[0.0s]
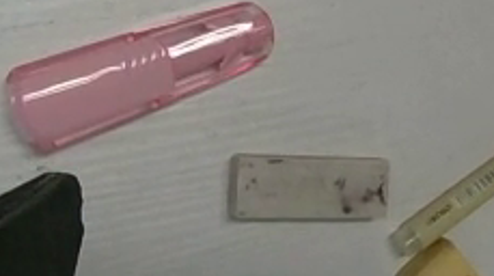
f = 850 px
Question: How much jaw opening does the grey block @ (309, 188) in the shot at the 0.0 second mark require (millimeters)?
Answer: ~22 mm.

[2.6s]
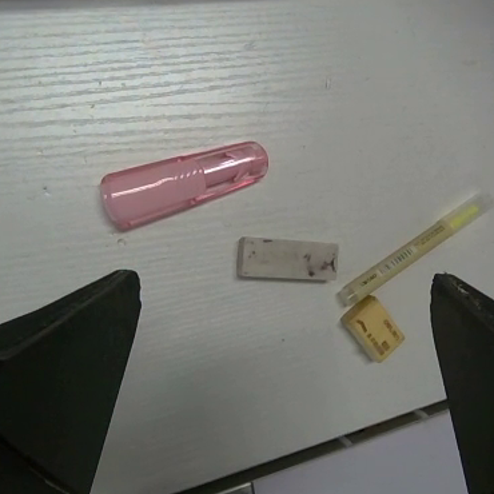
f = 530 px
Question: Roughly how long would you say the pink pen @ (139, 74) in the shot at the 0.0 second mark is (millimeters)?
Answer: ~86 mm.

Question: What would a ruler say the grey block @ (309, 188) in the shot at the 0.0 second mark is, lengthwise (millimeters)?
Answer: ~56 mm.

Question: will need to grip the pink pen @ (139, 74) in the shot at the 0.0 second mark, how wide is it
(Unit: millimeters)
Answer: ~26 mm.

